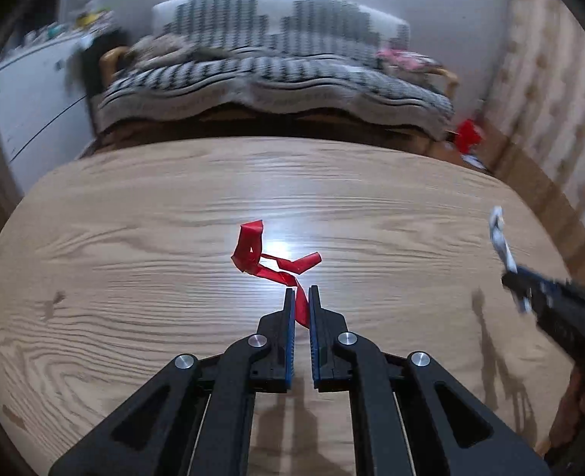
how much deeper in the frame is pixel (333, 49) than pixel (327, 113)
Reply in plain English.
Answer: Pixel (333, 49) sits 7 in further back.
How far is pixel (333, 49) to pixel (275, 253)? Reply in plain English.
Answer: 54 in
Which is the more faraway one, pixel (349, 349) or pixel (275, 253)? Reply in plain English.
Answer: Looks like pixel (275, 253).
